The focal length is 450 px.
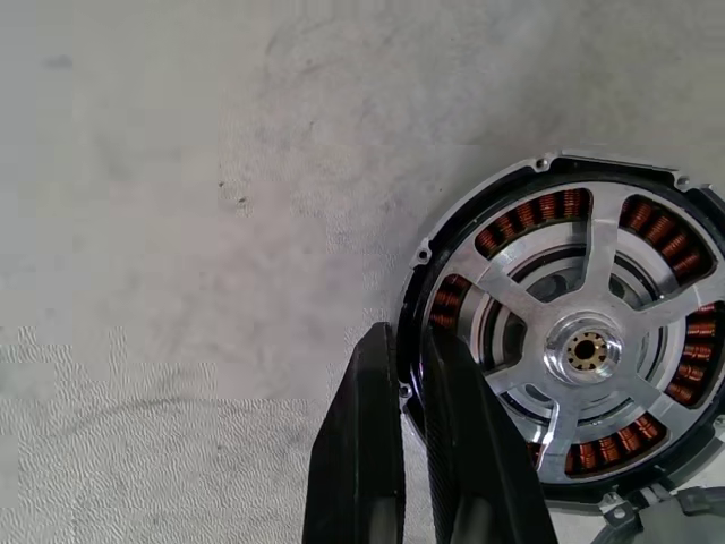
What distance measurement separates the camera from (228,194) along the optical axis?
0.130 metres

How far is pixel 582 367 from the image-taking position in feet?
0.314

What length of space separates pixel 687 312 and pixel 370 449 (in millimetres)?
77

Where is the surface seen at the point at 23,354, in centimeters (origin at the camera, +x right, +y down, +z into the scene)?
(-9.3, 2.3, 12.3)

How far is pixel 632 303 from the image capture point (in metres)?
0.101

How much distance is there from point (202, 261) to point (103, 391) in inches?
1.82

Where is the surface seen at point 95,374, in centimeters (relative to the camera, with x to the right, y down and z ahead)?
(-7.4, 2.9, 12.6)

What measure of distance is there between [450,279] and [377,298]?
4.1 centimetres

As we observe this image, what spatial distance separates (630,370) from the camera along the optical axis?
3.83 inches

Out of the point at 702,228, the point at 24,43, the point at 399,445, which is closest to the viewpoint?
the point at 399,445

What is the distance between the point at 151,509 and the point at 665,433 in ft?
0.452

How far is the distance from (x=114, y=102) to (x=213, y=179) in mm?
34

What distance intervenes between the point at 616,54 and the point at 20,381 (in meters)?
0.220

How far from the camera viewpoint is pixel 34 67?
122mm

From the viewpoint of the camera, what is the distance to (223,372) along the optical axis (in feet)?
0.432

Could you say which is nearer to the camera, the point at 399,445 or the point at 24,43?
the point at 399,445

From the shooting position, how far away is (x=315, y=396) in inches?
5.35

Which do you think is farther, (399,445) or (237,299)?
(237,299)

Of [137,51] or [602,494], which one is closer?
[602,494]

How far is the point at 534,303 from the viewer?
0.318 feet

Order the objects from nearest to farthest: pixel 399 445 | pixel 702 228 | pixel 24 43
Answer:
pixel 399 445
pixel 702 228
pixel 24 43

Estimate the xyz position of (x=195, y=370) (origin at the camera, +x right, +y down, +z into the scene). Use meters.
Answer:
(-0.047, 0.029, 0.130)

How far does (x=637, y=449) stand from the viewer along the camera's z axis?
0.102 metres
